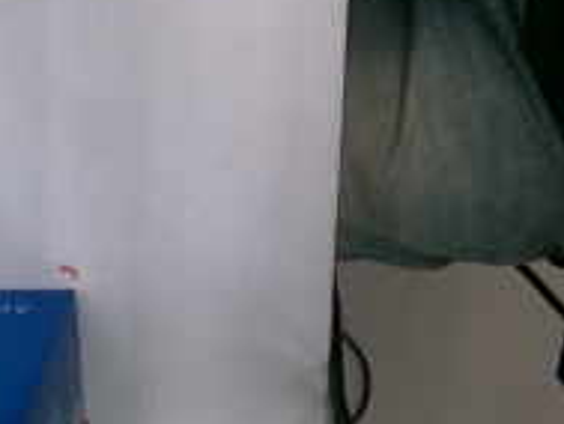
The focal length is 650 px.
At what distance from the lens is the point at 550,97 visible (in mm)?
401

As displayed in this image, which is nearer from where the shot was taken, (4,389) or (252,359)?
(4,389)

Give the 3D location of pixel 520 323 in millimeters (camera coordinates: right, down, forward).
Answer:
(365, 175, 1052)

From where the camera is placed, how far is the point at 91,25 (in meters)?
0.311

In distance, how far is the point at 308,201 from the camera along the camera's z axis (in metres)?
0.351

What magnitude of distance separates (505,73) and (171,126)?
0.676ft

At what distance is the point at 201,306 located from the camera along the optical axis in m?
0.356

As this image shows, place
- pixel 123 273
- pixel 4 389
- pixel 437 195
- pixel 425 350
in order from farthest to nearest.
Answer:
pixel 425 350
pixel 437 195
pixel 123 273
pixel 4 389

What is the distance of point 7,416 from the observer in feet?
0.733

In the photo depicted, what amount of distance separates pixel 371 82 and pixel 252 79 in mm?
108

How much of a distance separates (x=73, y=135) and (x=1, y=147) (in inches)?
1.47

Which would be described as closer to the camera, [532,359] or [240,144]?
[240,144]

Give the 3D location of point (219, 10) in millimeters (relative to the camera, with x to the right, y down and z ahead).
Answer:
(-32, -98, 319)

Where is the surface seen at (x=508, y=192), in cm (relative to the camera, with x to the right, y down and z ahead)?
(13.6, -1.1, 41.8)

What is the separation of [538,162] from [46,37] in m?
0.291

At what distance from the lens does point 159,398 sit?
1.201ft

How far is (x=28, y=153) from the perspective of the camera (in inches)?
12.62

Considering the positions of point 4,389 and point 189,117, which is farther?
point 189,117

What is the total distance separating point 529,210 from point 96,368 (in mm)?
280

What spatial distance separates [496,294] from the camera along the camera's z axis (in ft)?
3.379

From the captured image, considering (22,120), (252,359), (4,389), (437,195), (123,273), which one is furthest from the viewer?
(437,195)

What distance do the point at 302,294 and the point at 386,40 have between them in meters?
0.171

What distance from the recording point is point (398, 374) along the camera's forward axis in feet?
3.421
